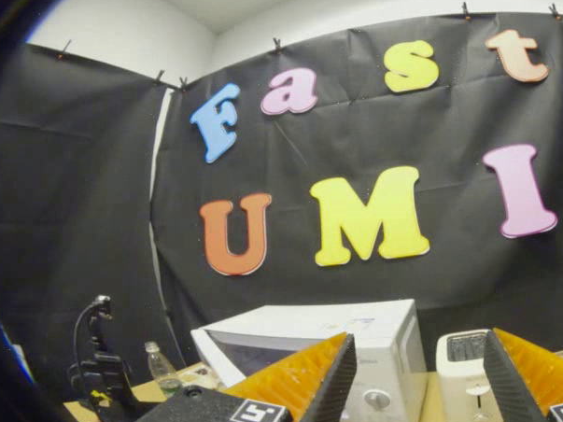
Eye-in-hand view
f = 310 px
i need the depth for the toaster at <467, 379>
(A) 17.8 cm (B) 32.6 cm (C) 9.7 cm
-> B
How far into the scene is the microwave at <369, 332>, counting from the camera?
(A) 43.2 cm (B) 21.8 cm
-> A
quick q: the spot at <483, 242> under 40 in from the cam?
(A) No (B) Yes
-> B
